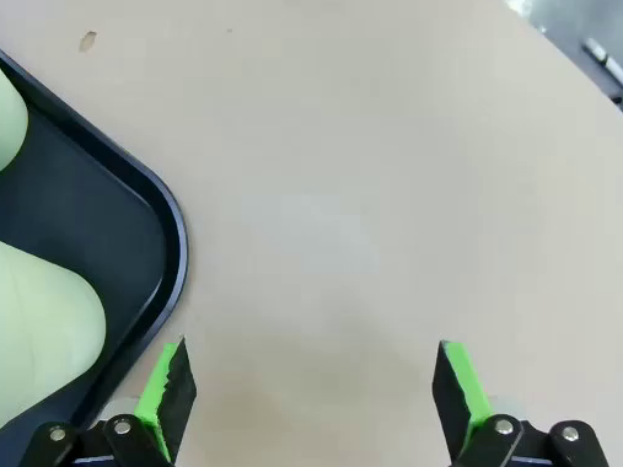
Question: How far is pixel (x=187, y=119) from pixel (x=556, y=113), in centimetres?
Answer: It's about 26.7 centimetres.

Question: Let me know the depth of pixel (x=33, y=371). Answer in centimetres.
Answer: 12.6 centimetres, roughly.

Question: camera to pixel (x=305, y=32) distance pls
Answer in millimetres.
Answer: I'd say 276 millimetres.

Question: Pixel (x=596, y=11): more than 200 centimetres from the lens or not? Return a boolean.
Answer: false

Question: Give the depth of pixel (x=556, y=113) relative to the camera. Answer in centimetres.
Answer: It's about 29.7 centimetres away.

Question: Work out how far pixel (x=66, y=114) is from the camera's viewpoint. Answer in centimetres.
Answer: Somewhere near 23.4 centimetres.

